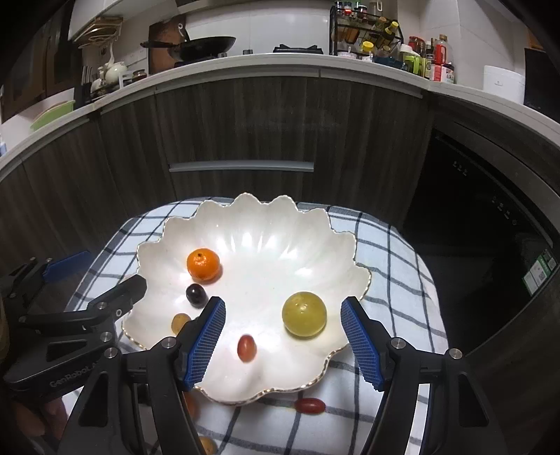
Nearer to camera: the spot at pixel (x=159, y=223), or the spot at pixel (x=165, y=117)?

the spot at pixel (x=159, y=223)

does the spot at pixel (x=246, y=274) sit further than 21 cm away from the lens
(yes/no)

yes

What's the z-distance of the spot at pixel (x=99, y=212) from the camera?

approximately 75 cm

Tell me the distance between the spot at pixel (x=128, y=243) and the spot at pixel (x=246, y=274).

approximately 25 cm

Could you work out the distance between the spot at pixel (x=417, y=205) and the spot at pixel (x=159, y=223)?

approximately 81 cm

